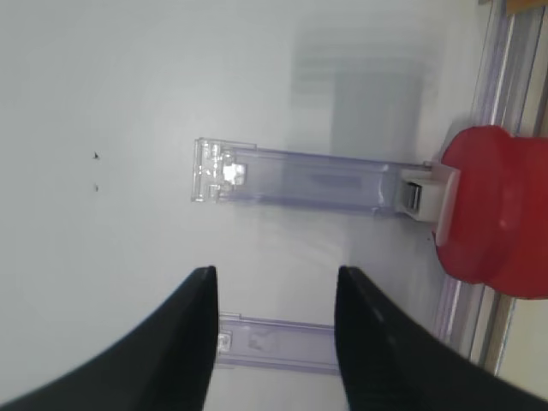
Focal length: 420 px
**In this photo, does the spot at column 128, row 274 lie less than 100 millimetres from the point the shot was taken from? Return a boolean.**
False

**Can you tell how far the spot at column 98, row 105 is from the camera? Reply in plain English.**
The spot at column 98, row 105 lies at roughly 256 millimetres from the camera.

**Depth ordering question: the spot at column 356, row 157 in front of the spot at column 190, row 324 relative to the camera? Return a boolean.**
False

